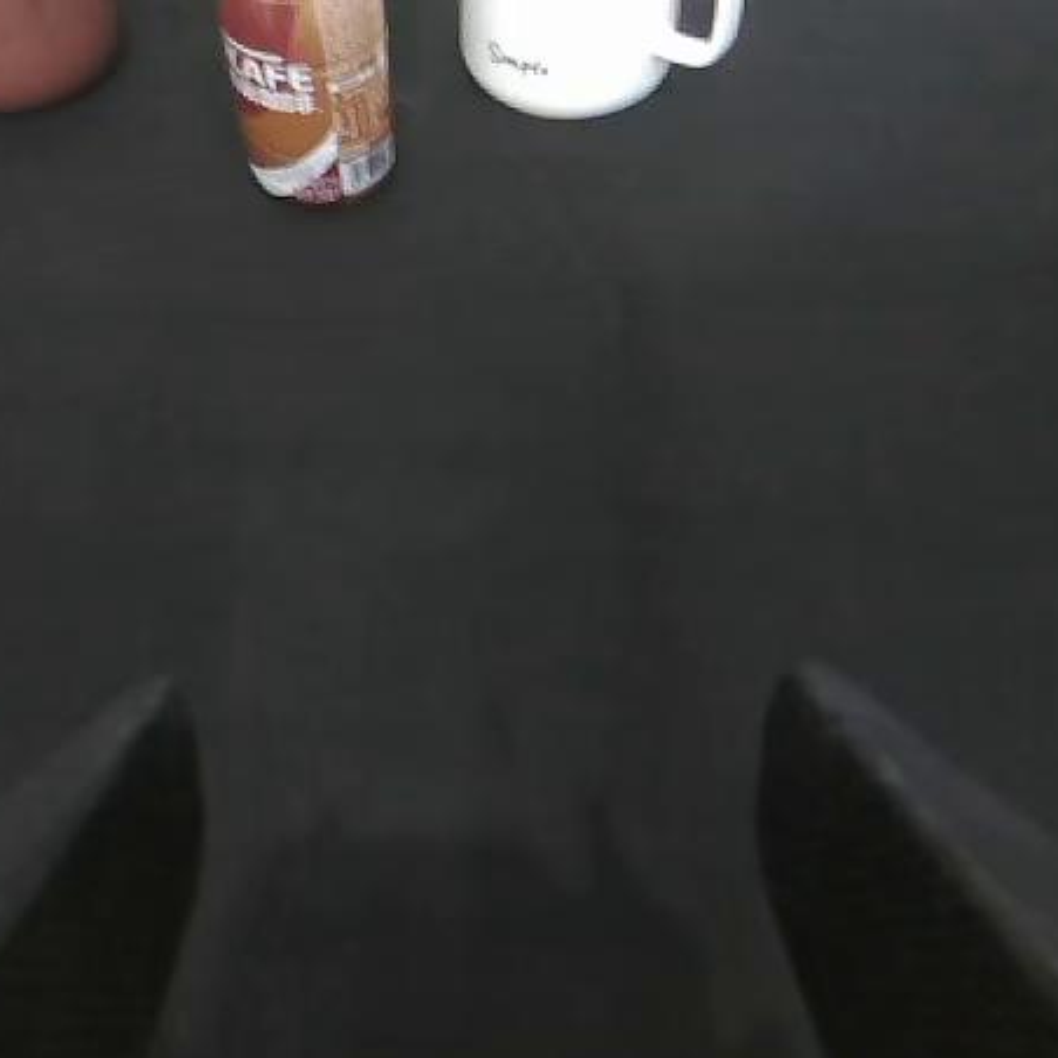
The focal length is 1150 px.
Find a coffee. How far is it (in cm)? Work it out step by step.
Location: (307, 99)
Opposite edges: (238, 105), (388, 93)
Apparent size = √((388 - 238)² + (105 - 93)²) = 150 px
Actual size ≈ 4.4 cm
Depth = focal length · actual size / apparent size = 1150 · 4.4 / 150 = 33.7 cm
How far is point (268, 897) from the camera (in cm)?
23.7
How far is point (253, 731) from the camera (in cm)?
26.0
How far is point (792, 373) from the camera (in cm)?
32.3
